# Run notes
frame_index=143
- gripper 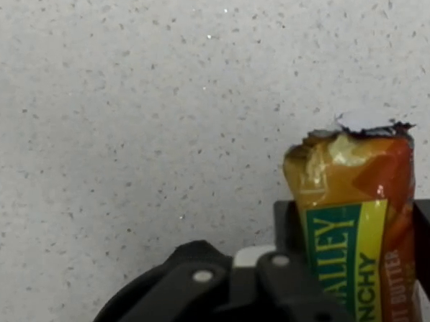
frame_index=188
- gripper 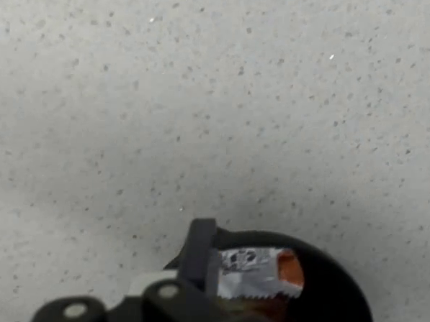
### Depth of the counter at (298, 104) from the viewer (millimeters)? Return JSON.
{"estimate_mm": 268}

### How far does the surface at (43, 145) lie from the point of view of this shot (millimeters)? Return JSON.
{"estimate_mm": 268}

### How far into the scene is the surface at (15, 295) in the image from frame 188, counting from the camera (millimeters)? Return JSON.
{"estimate_mm": 292}

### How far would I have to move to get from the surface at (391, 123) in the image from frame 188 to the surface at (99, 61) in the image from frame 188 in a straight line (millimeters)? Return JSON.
{"estimate_mm": 150}

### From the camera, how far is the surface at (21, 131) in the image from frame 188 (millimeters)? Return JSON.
{"estimate_mm": 265}

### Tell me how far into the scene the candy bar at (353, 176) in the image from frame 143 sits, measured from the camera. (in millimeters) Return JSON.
{"estimate_mm": 156}

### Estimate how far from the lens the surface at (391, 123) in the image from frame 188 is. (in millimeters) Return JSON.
{"estimate_mm": 273}

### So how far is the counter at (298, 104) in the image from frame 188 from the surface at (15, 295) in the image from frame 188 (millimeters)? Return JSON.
{"estimate_mm": 183}

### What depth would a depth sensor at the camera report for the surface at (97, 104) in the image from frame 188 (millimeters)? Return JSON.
{"estimate_mm": 263}

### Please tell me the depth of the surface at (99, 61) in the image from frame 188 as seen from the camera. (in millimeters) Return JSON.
{"estimate_mm": 257}

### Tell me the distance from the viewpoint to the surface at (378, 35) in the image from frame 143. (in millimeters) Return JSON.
{"estimate_mm": 254}

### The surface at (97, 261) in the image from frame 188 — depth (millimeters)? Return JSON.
{"estimate_mm": 288}

